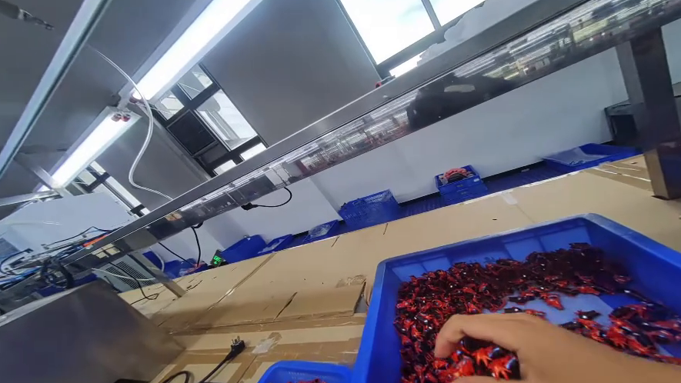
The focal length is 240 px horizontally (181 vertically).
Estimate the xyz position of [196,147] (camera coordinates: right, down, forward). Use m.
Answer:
(-2.230, -0.879, 3.885)

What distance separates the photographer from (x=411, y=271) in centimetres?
54.5

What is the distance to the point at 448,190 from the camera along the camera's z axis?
247.7 centimetres

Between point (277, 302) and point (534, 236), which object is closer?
point (534, 236)

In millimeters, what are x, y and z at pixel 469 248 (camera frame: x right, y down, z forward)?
(274, 160, 486)

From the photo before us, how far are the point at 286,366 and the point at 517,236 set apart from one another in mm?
542

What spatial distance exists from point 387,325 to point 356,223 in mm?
2581

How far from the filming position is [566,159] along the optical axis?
9.276 feet

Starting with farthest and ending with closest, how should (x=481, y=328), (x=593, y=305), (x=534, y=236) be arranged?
(x=534, y=236), (x=593, y=305), (x=481, y=328)

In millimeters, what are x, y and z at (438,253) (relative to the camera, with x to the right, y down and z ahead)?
(218, 182, 507)

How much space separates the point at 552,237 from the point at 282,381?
2.019ft

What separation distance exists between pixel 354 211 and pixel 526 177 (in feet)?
7.365

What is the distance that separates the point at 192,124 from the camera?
3502mm

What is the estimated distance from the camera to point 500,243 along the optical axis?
46.3 centimetres

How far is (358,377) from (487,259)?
382mm

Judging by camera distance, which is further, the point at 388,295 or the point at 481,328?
the point at 388,295

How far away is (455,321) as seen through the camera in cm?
19.4

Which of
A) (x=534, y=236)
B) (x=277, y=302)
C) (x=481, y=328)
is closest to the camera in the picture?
(x=481, y=328)

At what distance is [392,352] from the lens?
1.148ft

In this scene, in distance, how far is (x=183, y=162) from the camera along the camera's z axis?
418.9 centimetres

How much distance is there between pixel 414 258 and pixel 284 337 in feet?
1.499

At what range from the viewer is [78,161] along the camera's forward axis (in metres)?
1.277

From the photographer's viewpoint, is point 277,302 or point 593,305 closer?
point 593,305
